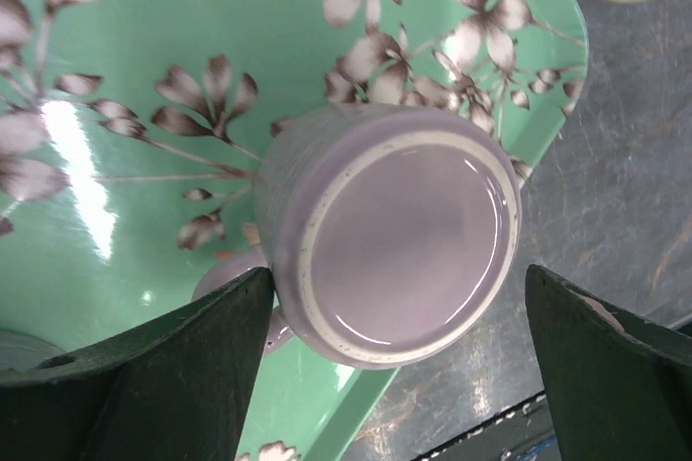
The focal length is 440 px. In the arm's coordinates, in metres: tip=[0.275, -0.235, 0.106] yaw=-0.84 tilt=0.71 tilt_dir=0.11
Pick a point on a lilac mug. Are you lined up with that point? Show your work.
Lilac mug: pixel (388, 199)
Spot straight below the gripper: (393, 271)
Offset right in the picture: about -0.001 m
Offset up in the picture: about 0.026 m
Picture right, in the arm's axes = (cos(yaw), sin(yaw)) = (cos(-0.84), sin(-0.84)) = (0.667, -0.745)
Picture up, in the arm's axes = (-sin(yaw), cos(yaw)) = (0.745, 0.667)
Move = offset right * picture right + offset up * picture up = -0.001 * (0.667, -0.745) + 0.026 * (0.745, 0.667) = (0.019, 0.018) m
New position = tip + move = (0.275, -0.235) + (0.019, 0.018) = (0.294, -0.217) m
Distance to move = sqrt(0.019^2 + 0.018^2) = 0.026 m
Lined up (within 0.02 m)? 0.026 >= 0.02, so no
